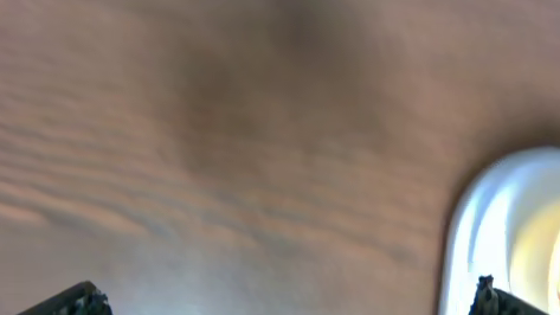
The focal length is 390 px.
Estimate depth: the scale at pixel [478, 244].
9.3 in
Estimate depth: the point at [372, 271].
10.2 in
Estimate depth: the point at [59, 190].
9.5 in
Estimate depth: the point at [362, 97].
10.7 in
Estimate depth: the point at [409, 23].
11.2 in
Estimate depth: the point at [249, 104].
10.3 in
